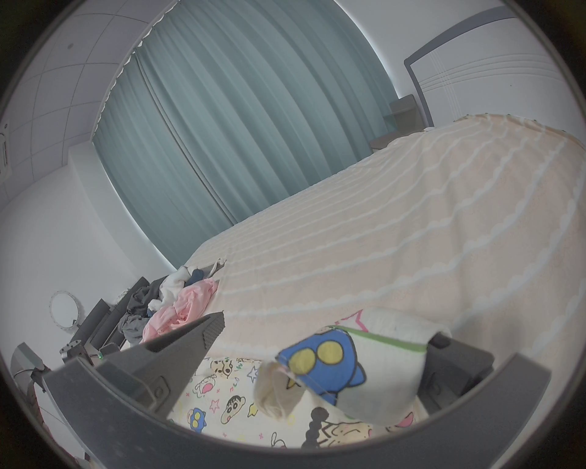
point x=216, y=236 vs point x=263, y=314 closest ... Point x=263, y=314.
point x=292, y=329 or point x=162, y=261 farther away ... Point x=162, y=261.
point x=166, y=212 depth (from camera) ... 1.6 m.
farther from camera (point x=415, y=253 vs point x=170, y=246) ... Point x=170, y=246.
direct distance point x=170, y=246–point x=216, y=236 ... 1.3 m.
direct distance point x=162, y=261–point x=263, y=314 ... 2.6 m.
